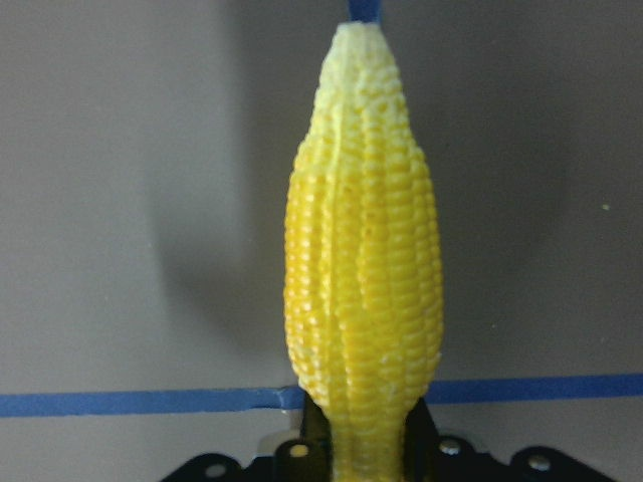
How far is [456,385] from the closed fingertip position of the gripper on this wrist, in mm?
42

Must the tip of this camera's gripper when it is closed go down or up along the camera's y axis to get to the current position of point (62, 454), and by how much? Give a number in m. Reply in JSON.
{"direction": "down", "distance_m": 0.026}

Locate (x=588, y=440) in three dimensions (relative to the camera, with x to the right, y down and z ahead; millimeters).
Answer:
(105, 79, 185)

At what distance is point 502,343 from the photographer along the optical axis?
173 mm

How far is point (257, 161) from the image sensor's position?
0.153 meters

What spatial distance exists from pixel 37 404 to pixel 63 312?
0.041 m

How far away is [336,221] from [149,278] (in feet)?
0.274

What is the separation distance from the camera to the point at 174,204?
0.513 ft

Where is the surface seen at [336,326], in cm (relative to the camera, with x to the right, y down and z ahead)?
(0.3, 2.1, 11.7)

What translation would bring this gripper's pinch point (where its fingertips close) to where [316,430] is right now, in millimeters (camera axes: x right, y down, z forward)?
(-14, -9, -40)

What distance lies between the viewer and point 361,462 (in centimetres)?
12.2

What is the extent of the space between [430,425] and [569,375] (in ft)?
0.283

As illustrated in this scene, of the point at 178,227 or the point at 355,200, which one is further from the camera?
the point at 178,227

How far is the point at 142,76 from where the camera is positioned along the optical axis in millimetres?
145

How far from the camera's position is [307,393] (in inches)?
5.01

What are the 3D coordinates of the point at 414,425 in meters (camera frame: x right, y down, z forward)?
(0.023, 0.047, 0.121)

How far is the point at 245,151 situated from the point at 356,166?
0.054 meters

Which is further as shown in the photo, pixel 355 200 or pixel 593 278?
pixel 593 278

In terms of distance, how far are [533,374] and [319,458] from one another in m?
0.105

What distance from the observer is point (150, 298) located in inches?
6.51

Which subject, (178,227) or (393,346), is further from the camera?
(178,227)

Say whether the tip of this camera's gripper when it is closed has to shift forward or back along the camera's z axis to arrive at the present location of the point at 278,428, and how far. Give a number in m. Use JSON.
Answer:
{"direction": "forward", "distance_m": 0.021}

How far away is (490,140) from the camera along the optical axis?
153mm

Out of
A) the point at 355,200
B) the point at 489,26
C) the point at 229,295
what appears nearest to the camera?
the point at 355,200

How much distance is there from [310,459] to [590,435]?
135 mm

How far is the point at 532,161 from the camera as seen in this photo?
155mm

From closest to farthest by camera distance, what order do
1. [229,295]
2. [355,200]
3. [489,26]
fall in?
[355,200] → [489,26] → [229,295]
